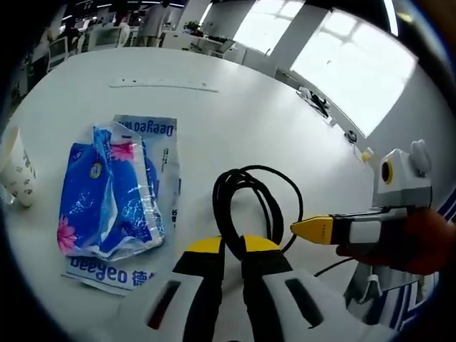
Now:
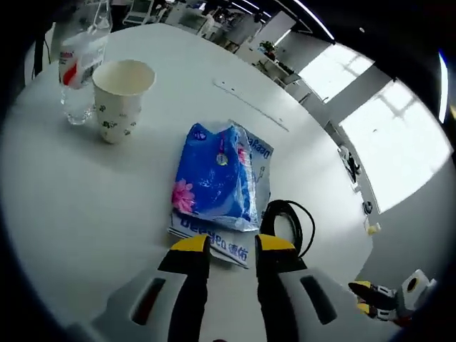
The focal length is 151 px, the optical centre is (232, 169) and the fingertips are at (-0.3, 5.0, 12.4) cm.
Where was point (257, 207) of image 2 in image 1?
[161, 207]
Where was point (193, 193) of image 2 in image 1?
[72, 226]
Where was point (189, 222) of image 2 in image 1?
[78, 261]
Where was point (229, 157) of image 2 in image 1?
[102, 163]
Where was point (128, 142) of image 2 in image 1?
[38, 198]
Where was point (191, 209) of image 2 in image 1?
[74, 245]
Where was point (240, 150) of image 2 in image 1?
[128, 144]
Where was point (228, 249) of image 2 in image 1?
[132, 280]
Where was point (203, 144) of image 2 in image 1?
[79, 163]
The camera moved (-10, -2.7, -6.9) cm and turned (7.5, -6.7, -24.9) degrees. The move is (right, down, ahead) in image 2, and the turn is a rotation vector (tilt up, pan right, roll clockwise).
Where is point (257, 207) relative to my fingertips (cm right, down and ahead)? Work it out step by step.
Match in image 1: (161, 207)
Lens distortion: small
Without the rotation = (161, 207) rotated by (-7.5, 6.7, 24.9) degrees = (166, 196)
Disparity in x = 166 - 257 = -91 px
Pixels from centre = 166 - 232 = -66 px
Depth = (focal length · move right - pixels from centre · move ahead) / disparity = (151 · (-10) - (-66) · (-6.9)) / (-91) = (-1510 - 455.4) / (-91) = -1965.4 / (-91) = 21.6 cm
Right of the camera = (x - centre x) · depth / focal length = (257 - 232) · 21.6 / 151 = 3.6 cm
Down from the camera = (y - centre y) · depth / focal length = (207 - 169) · 21.6 / 151 = 5.4 cm
Offset = (right, down, depth) - fingertips = (3.6, 5.4, 21.6) - (-0.3, 5.0, 12.4) = (3.9, 0.4, 9.2) cm
Would the fingertips close on that exact spot? no
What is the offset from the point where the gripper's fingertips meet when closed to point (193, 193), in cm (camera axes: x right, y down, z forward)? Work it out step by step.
Match in image 1: (72, 226)
Lens distortion: too large to triangulate
Depth by eye ≈ 14.6 cm
Right of the camera ≈ -3.9 cm
Down from the camera ≈ 2.4 cm
Offset = (right, down, depth) - fingertips = (-3.9, 2.4, 14.6) - (-0.3, 5.0, 12.4) = (-3.6, -2.6, 2.2) cm
Would the fingertips close on that exact spot? no
